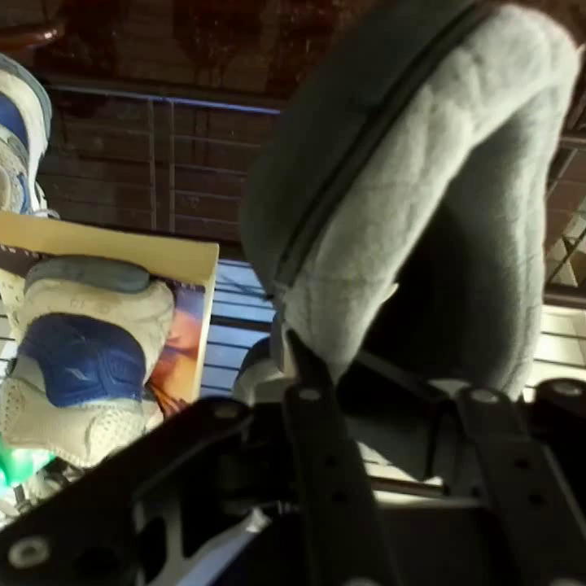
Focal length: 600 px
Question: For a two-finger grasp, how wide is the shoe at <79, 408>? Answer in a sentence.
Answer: I'd put it at 0.073 m.

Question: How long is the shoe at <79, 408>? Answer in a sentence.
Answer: I'd say 0.106 m.

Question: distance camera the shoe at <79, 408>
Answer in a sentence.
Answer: I'd say 0.289 m.

